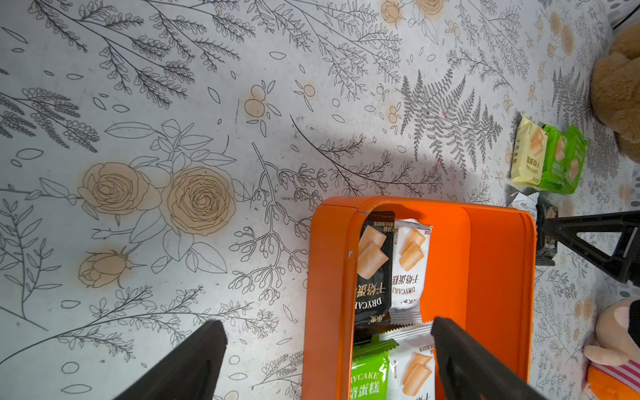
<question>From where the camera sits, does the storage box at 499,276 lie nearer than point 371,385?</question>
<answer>No</answer>
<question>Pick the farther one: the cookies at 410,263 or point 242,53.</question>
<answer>The cookies at 410,263</answer>
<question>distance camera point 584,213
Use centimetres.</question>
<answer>37.0 cm</answer>
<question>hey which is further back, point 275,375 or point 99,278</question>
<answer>Point 275,375</answer>
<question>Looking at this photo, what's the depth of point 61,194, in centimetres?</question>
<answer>11.1 cm</answer>
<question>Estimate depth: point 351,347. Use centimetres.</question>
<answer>11.6 cm</answer>
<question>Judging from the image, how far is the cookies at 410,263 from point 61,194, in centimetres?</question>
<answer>22.2 cm</answer>
